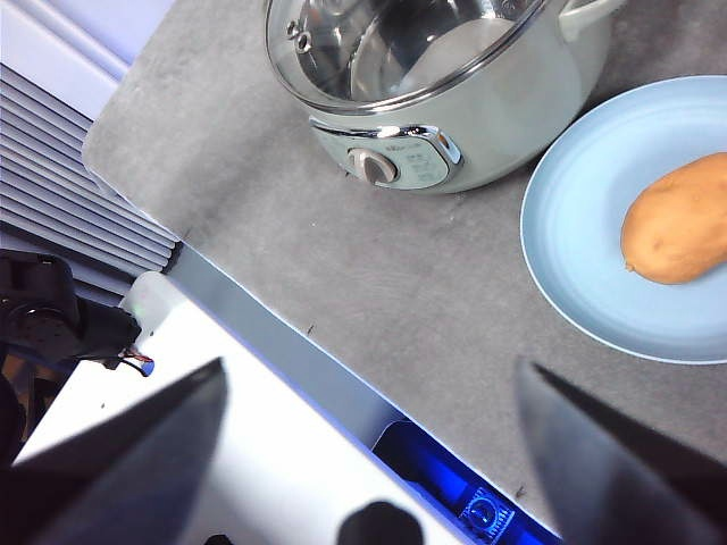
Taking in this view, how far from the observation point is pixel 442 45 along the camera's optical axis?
1.589ft

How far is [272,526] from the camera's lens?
0.432 meters

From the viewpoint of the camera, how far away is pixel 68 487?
71mm

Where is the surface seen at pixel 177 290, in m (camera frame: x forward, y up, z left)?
(0.577, -0.022, 0.219)

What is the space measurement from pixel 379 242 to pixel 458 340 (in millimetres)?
118

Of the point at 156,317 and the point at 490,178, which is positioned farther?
the point at 156,317

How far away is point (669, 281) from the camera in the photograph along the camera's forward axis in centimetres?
31.7

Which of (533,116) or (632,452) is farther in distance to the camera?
(533,116)

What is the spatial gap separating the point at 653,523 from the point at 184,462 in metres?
0.085

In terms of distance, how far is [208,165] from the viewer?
0.608 m

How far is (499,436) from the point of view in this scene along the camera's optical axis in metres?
0.360

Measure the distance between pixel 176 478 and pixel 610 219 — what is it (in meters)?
0.349

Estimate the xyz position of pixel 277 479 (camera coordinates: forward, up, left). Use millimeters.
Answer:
(445, -181, 82)

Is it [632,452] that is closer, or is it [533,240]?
[632,452]

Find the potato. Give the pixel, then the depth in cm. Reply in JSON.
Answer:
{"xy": [678, 221], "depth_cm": 29.9}

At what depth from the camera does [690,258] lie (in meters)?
0.302

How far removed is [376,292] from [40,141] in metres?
1.254

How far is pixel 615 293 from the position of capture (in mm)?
351
